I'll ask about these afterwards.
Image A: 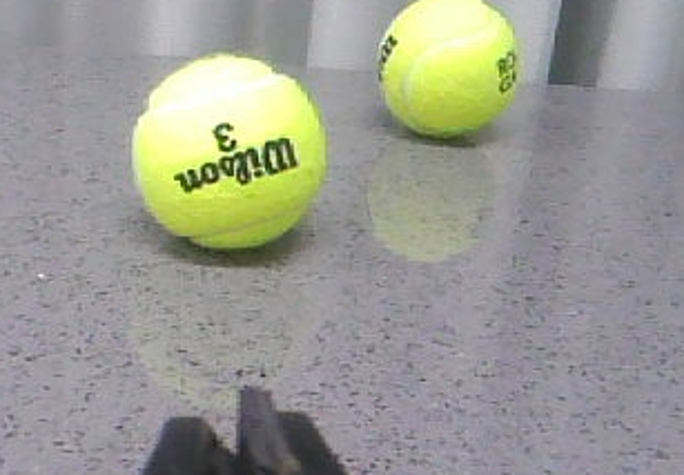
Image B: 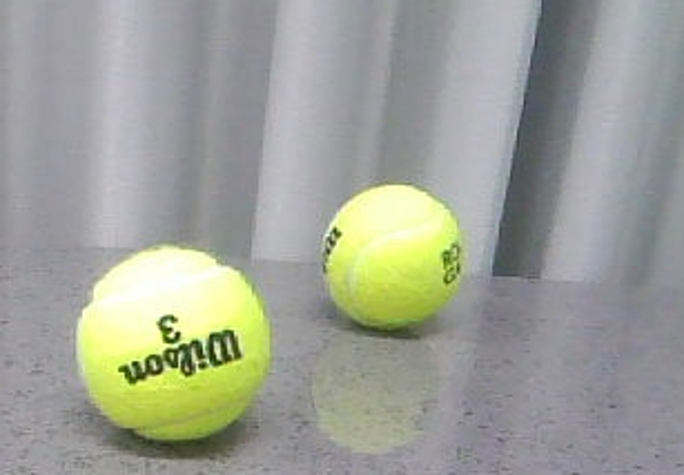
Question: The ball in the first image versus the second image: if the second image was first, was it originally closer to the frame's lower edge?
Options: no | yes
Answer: yes

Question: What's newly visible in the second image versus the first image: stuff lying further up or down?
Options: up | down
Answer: up

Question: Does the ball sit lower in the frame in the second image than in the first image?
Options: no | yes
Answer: yes

